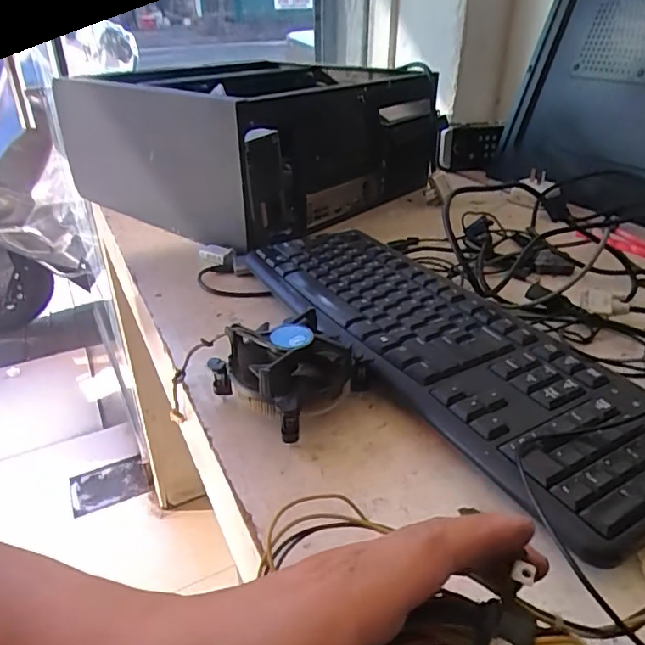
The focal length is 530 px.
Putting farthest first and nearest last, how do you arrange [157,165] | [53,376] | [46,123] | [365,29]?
1. [53,376]
2. [46,123]
3. [365,29]
4. [157,165]

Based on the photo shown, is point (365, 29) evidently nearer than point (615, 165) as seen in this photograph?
No

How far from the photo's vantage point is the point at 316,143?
2.145ft

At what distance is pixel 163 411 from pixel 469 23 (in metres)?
0.84

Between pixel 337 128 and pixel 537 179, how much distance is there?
302 millimetres

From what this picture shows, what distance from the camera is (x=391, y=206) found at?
0.75 metres

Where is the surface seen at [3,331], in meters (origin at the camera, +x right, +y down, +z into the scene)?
(-0.975, 0.027, 1.628)

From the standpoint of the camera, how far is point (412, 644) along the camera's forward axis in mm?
195

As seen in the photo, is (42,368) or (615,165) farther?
(42,368)

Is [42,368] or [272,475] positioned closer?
[272,475]

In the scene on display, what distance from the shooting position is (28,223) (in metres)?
1.40

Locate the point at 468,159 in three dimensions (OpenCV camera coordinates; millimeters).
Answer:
(238, -266, 865)

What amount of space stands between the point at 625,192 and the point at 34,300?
155.5 centimetres

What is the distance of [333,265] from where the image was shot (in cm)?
52.4

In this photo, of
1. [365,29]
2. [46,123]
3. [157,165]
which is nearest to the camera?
[157,165]

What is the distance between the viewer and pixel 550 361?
0.39 m

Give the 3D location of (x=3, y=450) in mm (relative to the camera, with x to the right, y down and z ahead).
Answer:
(-823, 330, 1374)

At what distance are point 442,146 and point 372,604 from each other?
2.577 ft

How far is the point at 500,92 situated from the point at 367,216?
420 mm

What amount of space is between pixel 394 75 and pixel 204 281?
37.6 centimetres

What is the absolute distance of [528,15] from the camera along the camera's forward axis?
822 mm

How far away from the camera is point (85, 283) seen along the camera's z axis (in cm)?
160.2

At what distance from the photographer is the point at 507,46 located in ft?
2.87
